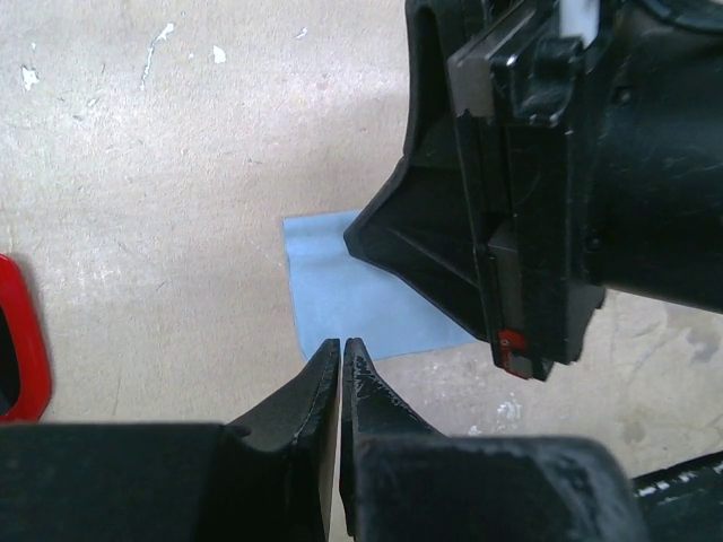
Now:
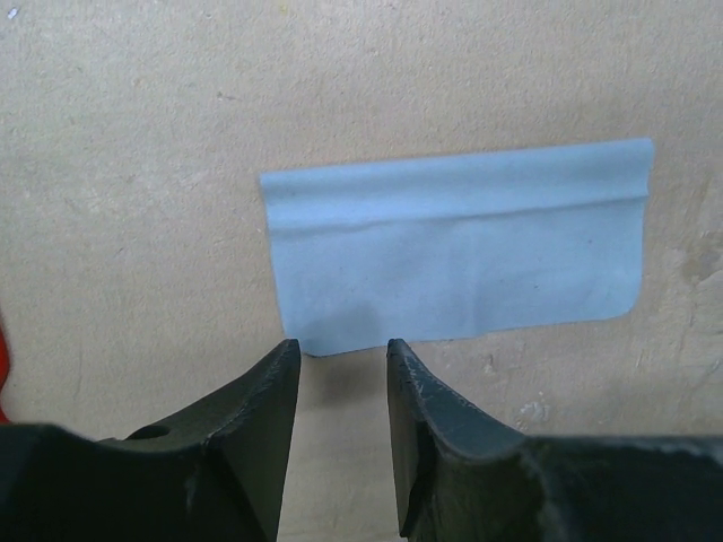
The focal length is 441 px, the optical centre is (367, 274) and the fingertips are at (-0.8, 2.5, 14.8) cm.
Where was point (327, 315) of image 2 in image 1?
[336, 333]
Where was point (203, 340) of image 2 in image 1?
[230, 361]
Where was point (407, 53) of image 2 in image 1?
[389, 131]
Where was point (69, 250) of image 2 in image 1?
[118, 285]
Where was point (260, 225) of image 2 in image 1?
[280, 260]
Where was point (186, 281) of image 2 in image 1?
[218, 309]
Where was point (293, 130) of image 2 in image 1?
[306, 186]
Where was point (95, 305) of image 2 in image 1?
[136, 333]
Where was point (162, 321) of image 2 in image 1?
[195, 345]
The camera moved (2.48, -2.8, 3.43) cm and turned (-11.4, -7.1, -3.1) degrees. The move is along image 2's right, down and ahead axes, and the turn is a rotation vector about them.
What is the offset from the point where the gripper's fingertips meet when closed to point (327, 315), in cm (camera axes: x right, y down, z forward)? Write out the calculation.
Match in image 1: (336, 333)
Lens distortion: small
Without the rotation = (336, 333) rotated by (11.4, 7.1, 3.1) degrees = (390, 245)
Shift in y = 245 - 315 = -70 px
Pixels from centre = 245 - 274 = -29 px
Depth = (focal length · move down - pixels from centre · move ahead) / shift = (441 · (-2.8) - (-29) · 3.43) / (-70) = (-1234.8 - (-99.47)) / (-70) = -1135.33 / (-70) = 16.2 cm
Right of the camera = (x - centre x) · depth / focal length = (327 - 367) · 16.2 / 441 = -1.5 cm
Down from the camera = (y - centre y) · depth / focal length = (315 - 274) · 16.2 / 441 = 1.5 cm
From the fingertips = (right, down, depth) - fingertips = (-1.5, 1.5, 16.2) - (-0.8, 2.5, 14.8) = (-0.7, -1.0, 1.4) cm
Between the fingers? no
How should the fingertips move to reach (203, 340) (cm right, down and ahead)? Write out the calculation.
Match in image 1: (230, 361)
Lens distortion: small
Without the rotation = (230, 361) rotated by (11.4, 7.1, 3.1) degrees = (288, 265)
Shift in x = 288 - 203 = 85 px
Pixels from centre = 288 - 367 = -79 px
Depth = (focal length · move right - pixels from centre · move ahead) / shift = (441 · 2.48 - (-79) · 3.43) / 85 = (1093.68 - (-270.97)) / 85 = 1364.65 / 85 = 16.1 cm
Right of the camera = (x - centre x) · depth / focal length = (203 - 367) · 16.1 / 441 = -6.0 cm
Down from the camera = (y - centre y) · depth / focal length = (340 - 274) · 16.1 / 441 = 2.4 cm
From the fingertips = (right, down, depth) - fingertips = (-6.0, 2.4, 16.1) - (-0.8, 2.5, 14.8) = (-5.2, -0.1, 1.3) cm
Between the fingers? no
